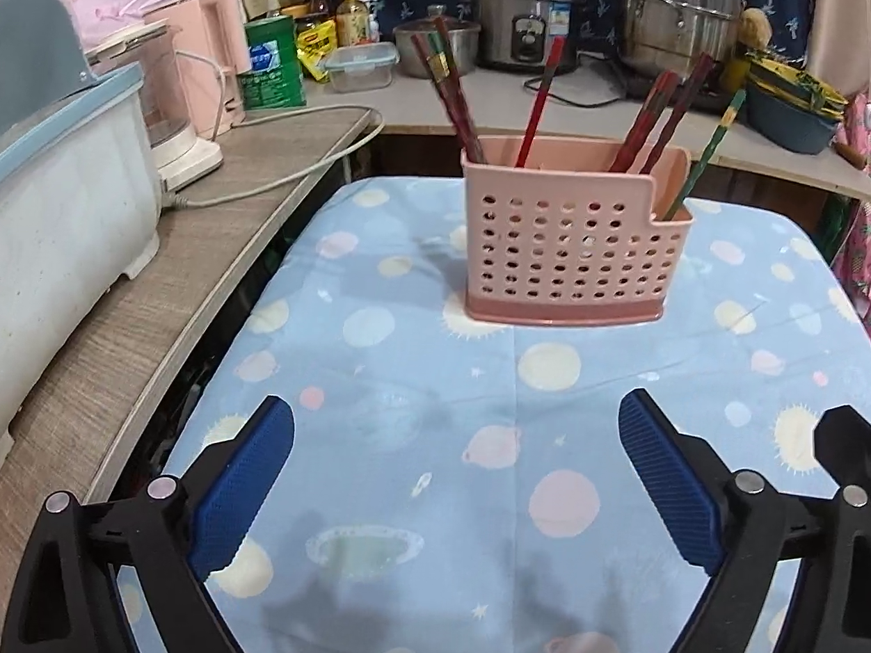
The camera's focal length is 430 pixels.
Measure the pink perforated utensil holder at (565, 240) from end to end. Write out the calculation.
Real span: about 15.8 cm
Endpoints: (577, 138), (577, 325)
Span in the image = 325 - 138 = 187 px
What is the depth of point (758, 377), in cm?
29.7
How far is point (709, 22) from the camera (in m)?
0.602
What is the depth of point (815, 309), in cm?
35.0
